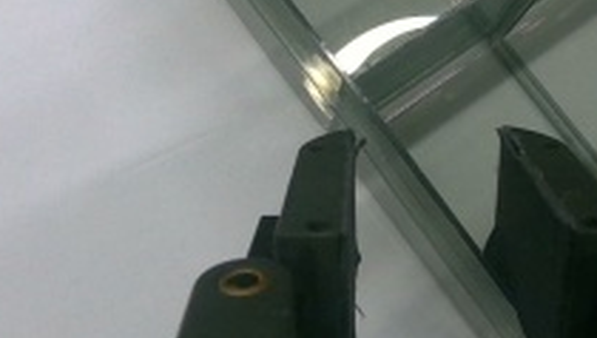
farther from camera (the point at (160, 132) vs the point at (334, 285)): point at (160, 132)
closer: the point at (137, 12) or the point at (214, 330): point at (214, 330)
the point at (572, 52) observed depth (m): 0.147
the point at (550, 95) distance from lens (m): 0.144
